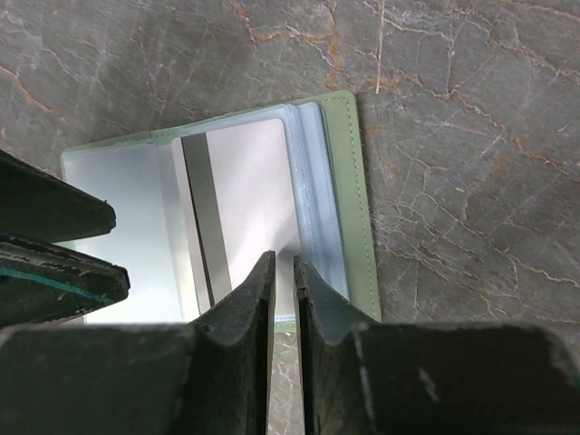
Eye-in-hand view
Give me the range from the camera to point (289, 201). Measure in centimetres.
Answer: 15.2 centimetres
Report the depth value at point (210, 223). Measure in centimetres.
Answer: 16.4 centimetres
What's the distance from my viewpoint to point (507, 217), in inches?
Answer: 5.4 inches
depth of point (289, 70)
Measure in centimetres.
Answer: 15.6 centimetres
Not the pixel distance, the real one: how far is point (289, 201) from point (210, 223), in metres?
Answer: 0.039 metres
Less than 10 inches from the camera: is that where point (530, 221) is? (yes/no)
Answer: Yes
